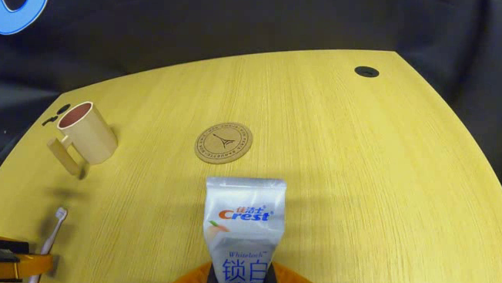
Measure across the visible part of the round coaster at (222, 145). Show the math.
Real size: about 9.0 cm
Edges: (195, 143), (251, 143)
Size in the image = 251 - 195 = 56 px
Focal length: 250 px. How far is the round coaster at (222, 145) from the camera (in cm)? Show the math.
Distance from the camera = focal length * real size / size in the image = 250 * 9.0 / 56 = 40.2 cm
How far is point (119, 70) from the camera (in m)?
0.647
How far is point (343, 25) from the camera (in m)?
0.486
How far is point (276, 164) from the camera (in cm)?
33.5
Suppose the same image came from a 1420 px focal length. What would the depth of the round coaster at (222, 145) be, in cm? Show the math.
Distance from the camera = focal length * real size / size in the image = 1420 * 9.0 / 56 = 228.2 cm
